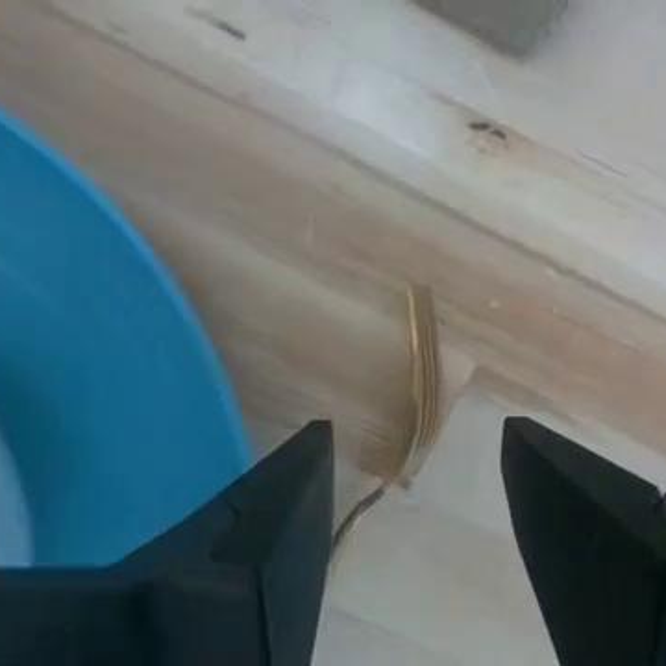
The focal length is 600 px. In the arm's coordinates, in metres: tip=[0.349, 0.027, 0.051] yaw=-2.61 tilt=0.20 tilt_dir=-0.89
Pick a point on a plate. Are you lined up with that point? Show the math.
Plate: pixel (10, 315)
Going straight down, the gripper lands at: (406, 363)
Error right in the image ≈ -0.111 m
Error up in the image ≈ 0.014 m
Image right, in the arm's axes = (cos(yaw), sin(yaw)) = (cos(-2.61), sin(-2.61)) = (-0.862, -0.507)
Image up, in the arm's axes = (-sin(yaw), cos(yaw)) = (0.507, -0.862)
Move = error right · image right + error up · image up = -0.111 · (-0.862, -0.507) + 0.014 · (0.507, -0.862) = (0.103, 0.044) m
New position = tip + move = (0.349, 0.027) + (0.103, 0.044) = (0.452, 0.071) m
Distance to move = √(0.103² + 0.044²) = 0.112 m
Lined up (within 0.02 m)? 0.112 ≥ 0.02, so no
